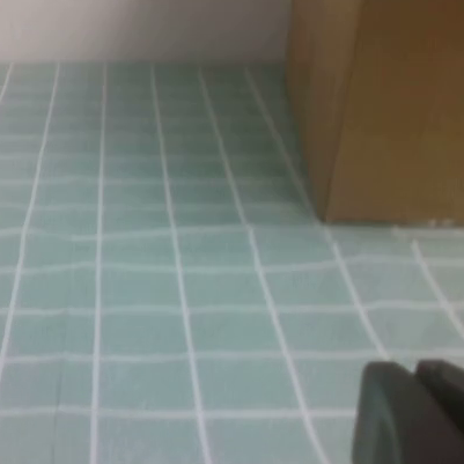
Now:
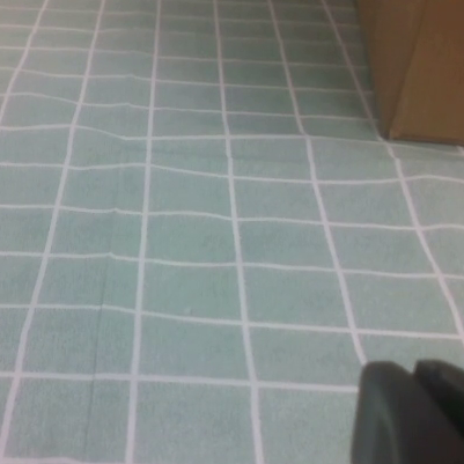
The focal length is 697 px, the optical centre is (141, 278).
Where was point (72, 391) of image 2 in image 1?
out of view
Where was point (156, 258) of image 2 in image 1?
[110, 355]
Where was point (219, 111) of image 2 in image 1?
[165, 207]
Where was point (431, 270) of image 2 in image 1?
[374, 346]
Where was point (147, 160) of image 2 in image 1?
[98, 258]
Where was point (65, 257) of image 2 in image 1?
[20, 360]
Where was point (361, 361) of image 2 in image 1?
[314, 446]
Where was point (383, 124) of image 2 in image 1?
[319, 209]
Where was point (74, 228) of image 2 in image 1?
[29, 330]
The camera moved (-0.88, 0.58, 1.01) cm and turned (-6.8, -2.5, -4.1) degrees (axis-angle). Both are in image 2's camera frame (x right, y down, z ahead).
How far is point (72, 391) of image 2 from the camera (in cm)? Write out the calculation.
Same point in image 1: out of view, so can't triangulate
Depth by eye ≈ 27.7 cm
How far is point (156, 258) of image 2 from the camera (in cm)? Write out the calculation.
Same point in image 1: (110, 355)
Lens distortion: small
With the camera's turn undone = (110, 355) rotated by (6.8, 2.5, 4.1) degrees = (138, 271)
Disparity in x = 138 - 156 = -18 px
Pixels from centre = 138 - 141 = -3 px
Depth = (focal length · move right - pixels from centre · move ahead) / disparity = (697 · (-0.88) - (-3) · 1.01) / (-18) = (-613.36 - (-3.03)) / (-18) = -610.33 / (-18) = 33.9 cm
